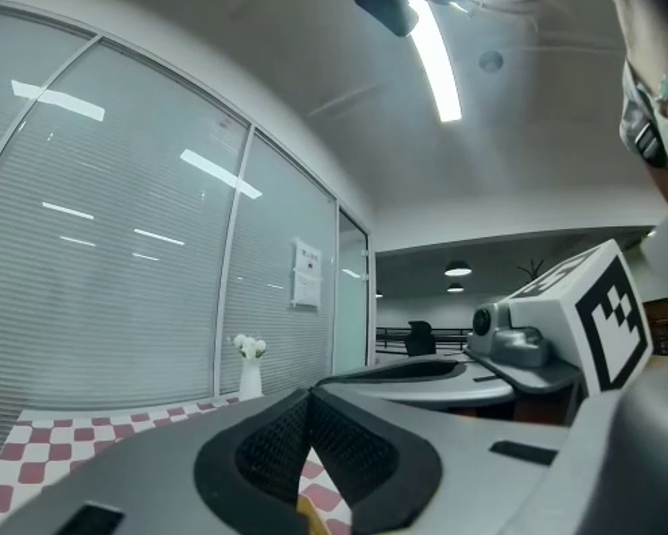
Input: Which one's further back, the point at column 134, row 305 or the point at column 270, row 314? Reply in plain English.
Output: The point at column 270, row 314 lies farther out.
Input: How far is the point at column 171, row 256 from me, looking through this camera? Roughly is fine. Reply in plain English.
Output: That's 68 centimetres.
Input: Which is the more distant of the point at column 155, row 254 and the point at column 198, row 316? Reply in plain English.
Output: My answer is the point at column 198, row 316.
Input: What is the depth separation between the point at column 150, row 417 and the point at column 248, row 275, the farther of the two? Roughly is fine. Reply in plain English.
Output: Roughly 62 centimetres farther from the camera.
